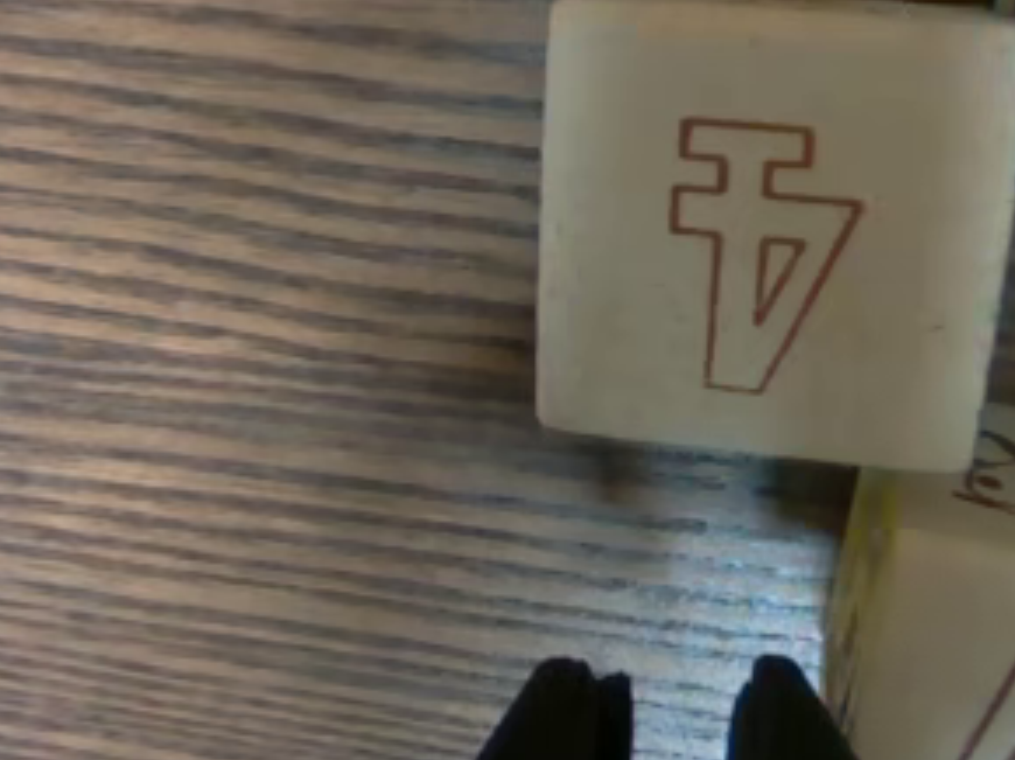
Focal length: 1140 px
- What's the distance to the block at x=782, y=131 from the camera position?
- Roughly 7.1 cm.
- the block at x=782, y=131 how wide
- Roughly 2.9 cm.
